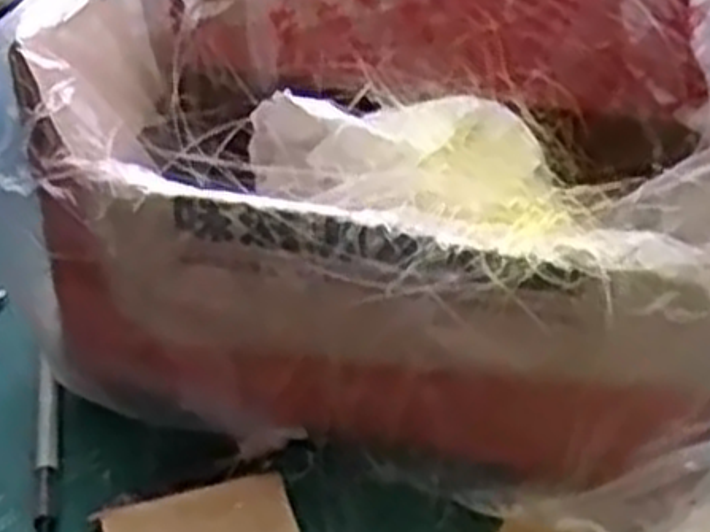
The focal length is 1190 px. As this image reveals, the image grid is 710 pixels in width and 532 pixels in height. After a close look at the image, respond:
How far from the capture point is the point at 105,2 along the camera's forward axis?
464mm

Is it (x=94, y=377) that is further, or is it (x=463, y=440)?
(x=94, y=377)

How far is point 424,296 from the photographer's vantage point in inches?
16.08

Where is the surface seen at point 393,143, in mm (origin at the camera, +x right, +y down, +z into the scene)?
(16, -51, 495)

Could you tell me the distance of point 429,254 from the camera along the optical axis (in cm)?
41.2

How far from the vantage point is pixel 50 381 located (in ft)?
1.707

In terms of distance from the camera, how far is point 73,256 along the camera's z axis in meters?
0.456

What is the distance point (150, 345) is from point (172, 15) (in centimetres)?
15.2

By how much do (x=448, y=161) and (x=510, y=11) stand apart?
7.1cm

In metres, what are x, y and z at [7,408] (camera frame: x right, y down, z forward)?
(-0.151, 0.062, 0.511)

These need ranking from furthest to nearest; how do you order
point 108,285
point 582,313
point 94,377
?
point 94,377
point 108,285
point 582,313

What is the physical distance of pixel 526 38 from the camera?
1.682 feet

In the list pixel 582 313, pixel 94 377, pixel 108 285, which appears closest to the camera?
pixel 582 313

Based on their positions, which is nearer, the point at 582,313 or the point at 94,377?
the point at 582,313

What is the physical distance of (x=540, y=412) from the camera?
0.428 m

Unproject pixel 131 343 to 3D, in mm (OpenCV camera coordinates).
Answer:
(-89, 31, 469)

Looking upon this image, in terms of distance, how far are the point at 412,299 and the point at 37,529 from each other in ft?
0.582

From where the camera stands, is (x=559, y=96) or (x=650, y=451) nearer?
(x=650, y=451)

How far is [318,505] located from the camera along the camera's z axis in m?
0.477

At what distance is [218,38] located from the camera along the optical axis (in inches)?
21.13

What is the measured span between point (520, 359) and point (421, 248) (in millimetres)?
52

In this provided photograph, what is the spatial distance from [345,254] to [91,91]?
0.398 feet

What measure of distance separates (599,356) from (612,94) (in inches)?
5.95
